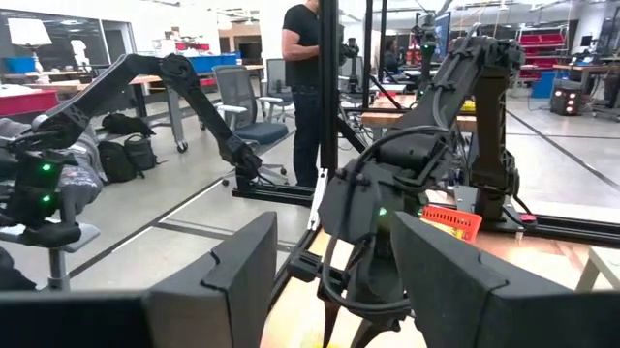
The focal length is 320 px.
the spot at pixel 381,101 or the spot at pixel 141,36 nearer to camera It looks like the spot at pixel 381,101 is nearer.
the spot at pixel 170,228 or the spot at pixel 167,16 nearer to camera It looks like the spot at pixel 170,228 is nearer.
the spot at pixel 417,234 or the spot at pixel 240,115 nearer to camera It looks like the spot at pixel 417,234 is nearer.
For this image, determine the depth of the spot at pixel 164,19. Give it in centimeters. Maybe 445 centimetres.
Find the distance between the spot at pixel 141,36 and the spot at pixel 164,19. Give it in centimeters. Roughly 40 centimetres in a straight line.
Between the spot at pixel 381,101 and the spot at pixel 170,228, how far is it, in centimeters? Looks like 179 centimetres.
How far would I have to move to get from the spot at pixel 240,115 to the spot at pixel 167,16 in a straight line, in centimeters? 286 centimetres or so.
